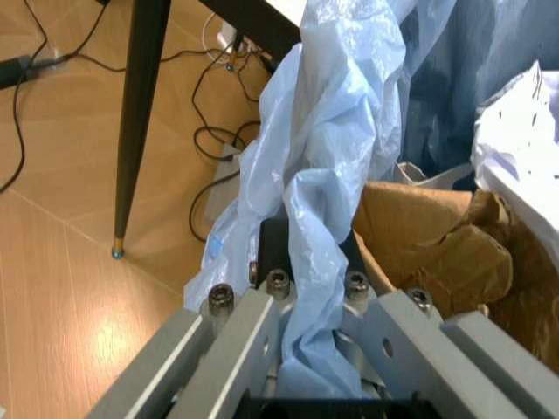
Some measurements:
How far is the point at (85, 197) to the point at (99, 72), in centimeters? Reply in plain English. My estimate is 38.7 cm.
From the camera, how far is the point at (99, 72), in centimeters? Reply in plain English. I'd estimate 100.1 cm.
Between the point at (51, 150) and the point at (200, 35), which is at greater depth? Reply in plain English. The point at (200, 35) is further.
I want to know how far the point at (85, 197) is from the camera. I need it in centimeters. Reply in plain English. Maybe 83.6 cm.
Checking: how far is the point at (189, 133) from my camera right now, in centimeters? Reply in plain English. Its depth is about 104.8 cm.
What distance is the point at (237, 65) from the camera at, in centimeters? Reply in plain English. About 126.5 cm.
